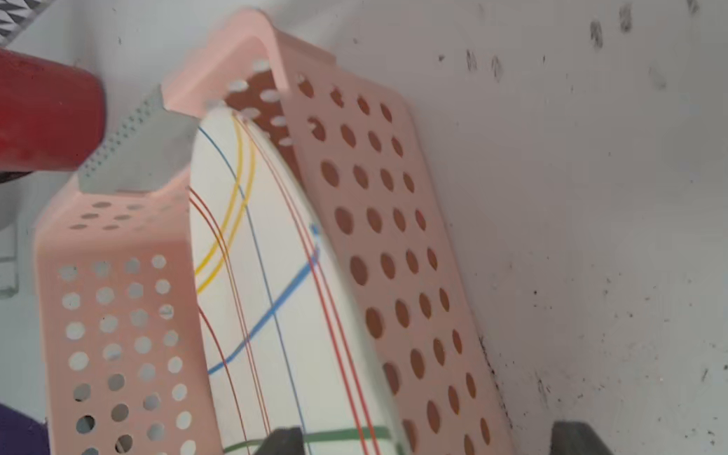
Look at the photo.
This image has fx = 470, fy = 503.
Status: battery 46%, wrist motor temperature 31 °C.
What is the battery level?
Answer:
The battery level is 46%.
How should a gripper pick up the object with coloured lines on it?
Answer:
Pinch it gently by its rim.
I'm wondering how far the white plaid plate at 274,316 is from pixel 694,352. Reply in plain English.
Answer:
The distance from pixel 694,352 to the white plaid plate at 274,316 is 5.5 in.
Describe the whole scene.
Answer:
A pink plastic basket with round holes sits on a light, speckled surface, holding a white plate with coloured lines. Part of a red object is visible at the upper left. Dark gripper tips show at the bottom edge.
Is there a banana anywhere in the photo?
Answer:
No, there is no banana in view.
